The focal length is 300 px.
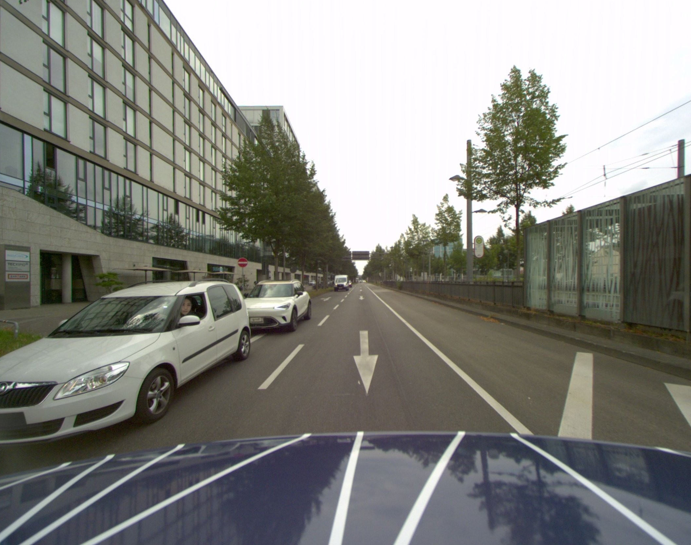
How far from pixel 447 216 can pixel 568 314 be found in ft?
43.3

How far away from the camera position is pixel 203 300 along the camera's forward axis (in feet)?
16.7

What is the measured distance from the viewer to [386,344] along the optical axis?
751 cm

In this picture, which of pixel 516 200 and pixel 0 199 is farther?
pixel 0 199

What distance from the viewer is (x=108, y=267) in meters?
23.4

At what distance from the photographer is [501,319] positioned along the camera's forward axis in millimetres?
9980

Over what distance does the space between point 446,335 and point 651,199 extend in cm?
518

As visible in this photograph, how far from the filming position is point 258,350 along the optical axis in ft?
24.5

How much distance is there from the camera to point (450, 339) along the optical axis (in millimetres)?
7869

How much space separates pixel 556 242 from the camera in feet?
30.2

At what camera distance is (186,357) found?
13.4 ft

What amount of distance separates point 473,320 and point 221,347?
9.11 m

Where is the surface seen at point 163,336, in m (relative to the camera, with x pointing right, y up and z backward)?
(-2.30, -0.82, -3.91)

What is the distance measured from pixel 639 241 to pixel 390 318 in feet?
26.5

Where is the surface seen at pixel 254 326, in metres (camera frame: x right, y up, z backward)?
(-2.58, -1.56, -8.68)

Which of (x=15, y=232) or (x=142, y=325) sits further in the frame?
(x=15, y=232)

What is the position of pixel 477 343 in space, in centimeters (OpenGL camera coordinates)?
(330, -178, -720)

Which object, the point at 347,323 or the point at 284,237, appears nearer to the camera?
the point at 347,323

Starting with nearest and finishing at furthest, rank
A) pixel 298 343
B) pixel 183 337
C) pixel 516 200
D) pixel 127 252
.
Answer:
pixel 183 337
pixel 298 343
pixel 516 200
pixel 127 252

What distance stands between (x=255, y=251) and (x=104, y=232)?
31.3 meters

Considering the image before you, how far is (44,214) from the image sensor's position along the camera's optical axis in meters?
19.0

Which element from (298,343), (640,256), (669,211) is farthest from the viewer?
(298,343)

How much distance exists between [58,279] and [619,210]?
32.9 meters
